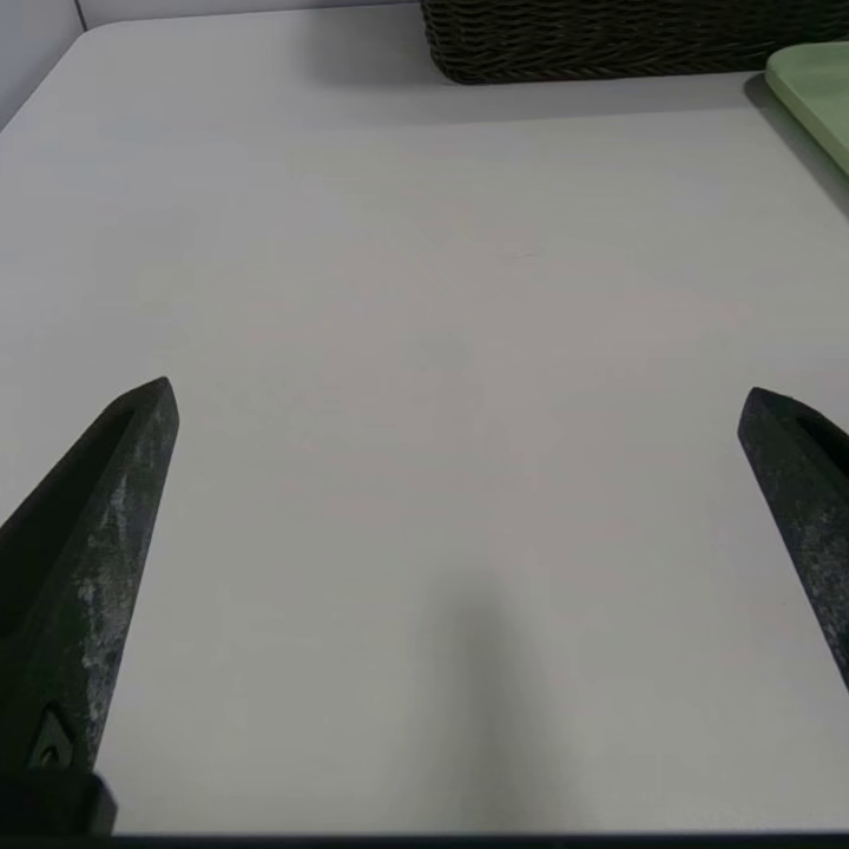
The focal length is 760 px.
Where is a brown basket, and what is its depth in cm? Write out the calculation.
Position in the image: (500, 39)
Opposite edges: (429, 41), (815, 41)
Span in pixels = 815 - 429 = 386 px
Actual span ≈ 21.3 cm
Depth = focal length × actual span / span in pixels = 760 × 21.3 / 386 = 41.9 cm
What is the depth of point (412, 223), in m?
0.334
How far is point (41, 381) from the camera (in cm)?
27.2
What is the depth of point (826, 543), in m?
0.098
